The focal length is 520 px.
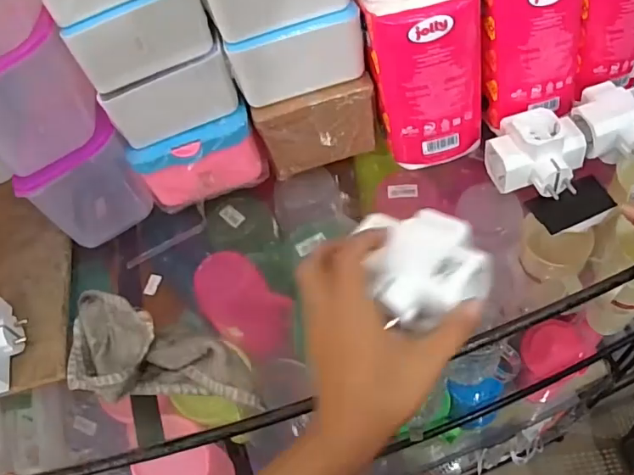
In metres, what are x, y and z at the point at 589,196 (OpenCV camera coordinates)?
(0.253, -0.039, 0.438)

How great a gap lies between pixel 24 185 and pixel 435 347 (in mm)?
376

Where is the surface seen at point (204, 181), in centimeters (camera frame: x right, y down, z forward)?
(-10.4, -5.1, 46.9)

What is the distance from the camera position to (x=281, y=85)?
430mm

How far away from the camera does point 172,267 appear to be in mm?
613

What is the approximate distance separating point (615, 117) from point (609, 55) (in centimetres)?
8.2

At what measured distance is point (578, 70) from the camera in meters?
0.459

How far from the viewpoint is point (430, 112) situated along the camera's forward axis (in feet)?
1.465

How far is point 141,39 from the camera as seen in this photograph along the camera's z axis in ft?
1.199

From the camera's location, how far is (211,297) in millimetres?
525

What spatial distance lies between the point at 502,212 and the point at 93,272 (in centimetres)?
58.3

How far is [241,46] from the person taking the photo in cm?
39.6

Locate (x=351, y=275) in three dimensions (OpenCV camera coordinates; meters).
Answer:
(0.020, 0.023, 0.309)

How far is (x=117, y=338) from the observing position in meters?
0.399

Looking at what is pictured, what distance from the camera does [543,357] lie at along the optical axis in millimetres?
686
